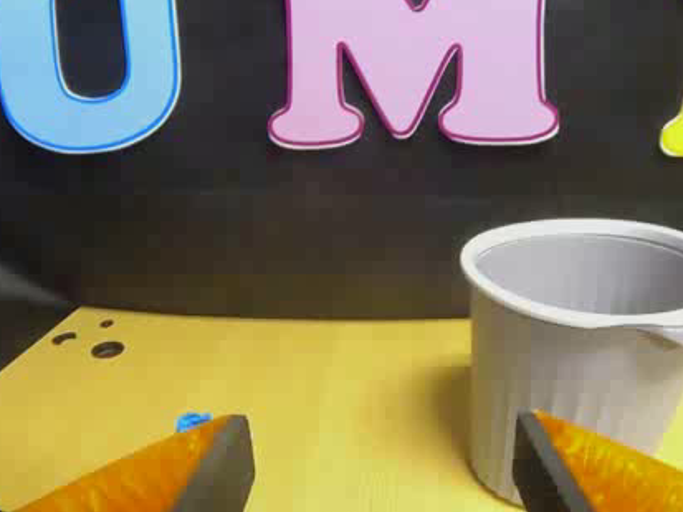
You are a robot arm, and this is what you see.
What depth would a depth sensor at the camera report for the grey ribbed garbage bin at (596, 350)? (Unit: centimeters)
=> 31.6cm
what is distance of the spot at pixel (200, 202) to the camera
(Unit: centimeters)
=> 69.8cm
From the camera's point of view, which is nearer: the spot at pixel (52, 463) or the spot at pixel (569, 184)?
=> the spot at pixel (52, 463)
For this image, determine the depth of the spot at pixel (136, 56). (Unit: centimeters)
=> 57.9cm
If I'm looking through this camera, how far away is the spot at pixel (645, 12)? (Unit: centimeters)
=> 51.6cm
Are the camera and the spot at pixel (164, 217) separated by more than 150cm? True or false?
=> false
